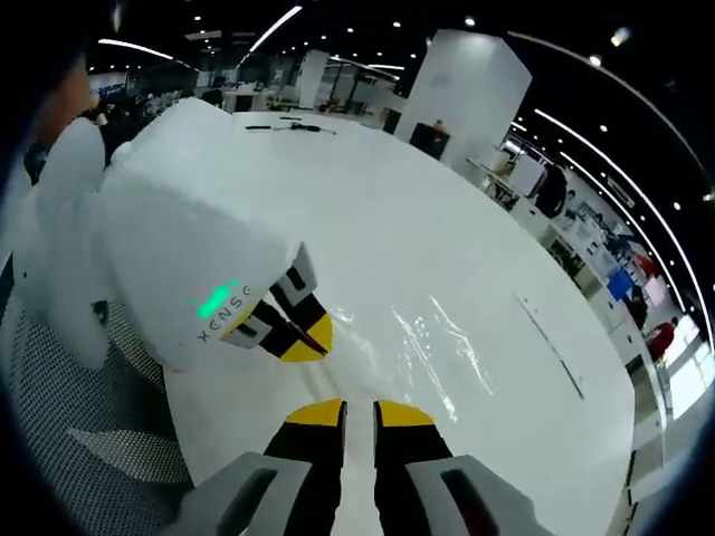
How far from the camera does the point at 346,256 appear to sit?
0.34m

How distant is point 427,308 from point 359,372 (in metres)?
0.14

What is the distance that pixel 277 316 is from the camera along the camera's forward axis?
145 millimetres

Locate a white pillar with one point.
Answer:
(463,89)

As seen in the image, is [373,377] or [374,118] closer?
[373,377]

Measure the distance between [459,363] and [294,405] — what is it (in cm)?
20.3

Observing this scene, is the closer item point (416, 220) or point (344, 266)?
point (344, 266)

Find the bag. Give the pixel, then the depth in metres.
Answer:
(436,345), 0.276 metres

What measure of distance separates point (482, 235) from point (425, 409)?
52.9 cm

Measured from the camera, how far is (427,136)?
2066 millimetres

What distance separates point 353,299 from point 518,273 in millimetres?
478

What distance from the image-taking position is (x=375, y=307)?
11.46 inches

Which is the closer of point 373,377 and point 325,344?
point 325,344

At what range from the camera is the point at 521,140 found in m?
3.73

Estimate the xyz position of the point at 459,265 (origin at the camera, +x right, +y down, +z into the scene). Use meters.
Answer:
(0.196, -0.035, 0.426)

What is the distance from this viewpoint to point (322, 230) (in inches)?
14.44

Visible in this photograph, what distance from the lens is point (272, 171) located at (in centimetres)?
47.7

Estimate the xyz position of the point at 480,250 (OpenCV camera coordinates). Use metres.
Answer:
(0.294, -0.078, 0.508)

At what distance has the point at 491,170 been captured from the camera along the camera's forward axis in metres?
1.97
